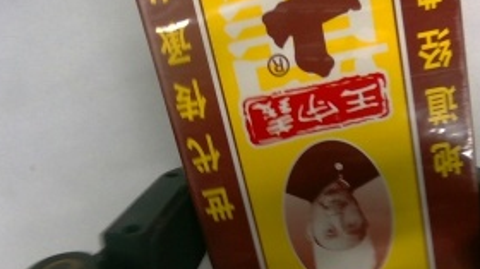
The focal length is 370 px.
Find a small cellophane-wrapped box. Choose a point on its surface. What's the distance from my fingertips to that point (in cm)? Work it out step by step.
Where the fingertips would meet: at (328, 191), depth ≈ 11.4 cm
Small cellophane-wrapped box: at (307, 50), depth ≈ 6.2 cm
Forward = object depth − fingertip depth = 6.2 − 11.4 = -5.2 cm
Right of the fingertips ≈ -0.8 cm
Down from the fingertips ≈ -2.7 cm
Total distance = √(forward² + right² + down²) = √((-5.2)² + (-0.8)² + (-2.7)²) = 5.9 cm
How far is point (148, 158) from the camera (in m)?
0.10
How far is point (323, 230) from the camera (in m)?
0.07
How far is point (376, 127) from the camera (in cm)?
6.9
